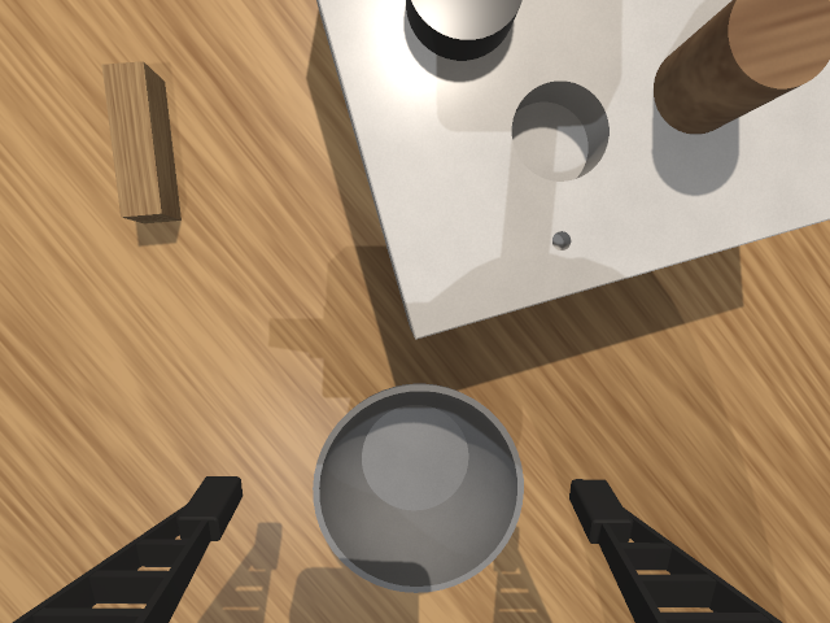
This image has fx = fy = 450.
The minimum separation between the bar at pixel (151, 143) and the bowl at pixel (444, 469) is 115 millimeters.
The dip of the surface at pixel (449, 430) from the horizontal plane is 0 degrees.
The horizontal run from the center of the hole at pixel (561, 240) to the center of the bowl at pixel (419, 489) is 105 millimeters.
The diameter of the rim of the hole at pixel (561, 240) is 7 millimeters.
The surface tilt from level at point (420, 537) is 63 degrees.
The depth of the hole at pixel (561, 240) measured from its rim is 7 millimeters.
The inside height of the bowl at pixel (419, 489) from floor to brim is 34 millimeters.
